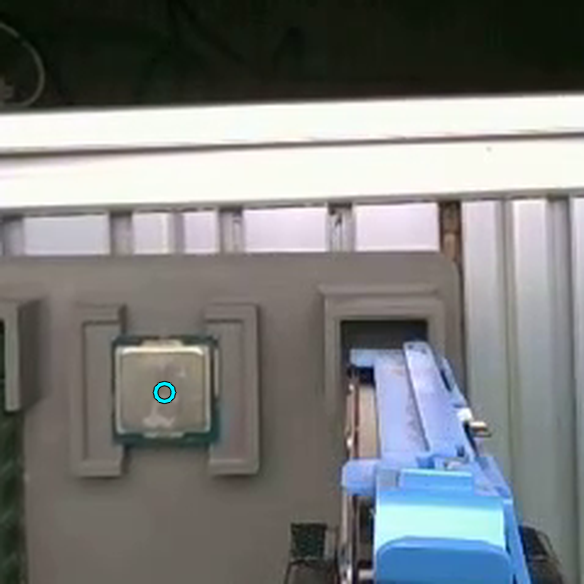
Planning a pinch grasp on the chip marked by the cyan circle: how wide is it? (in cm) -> 3.5 centimetres
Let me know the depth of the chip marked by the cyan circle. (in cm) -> 33.1 centimetres
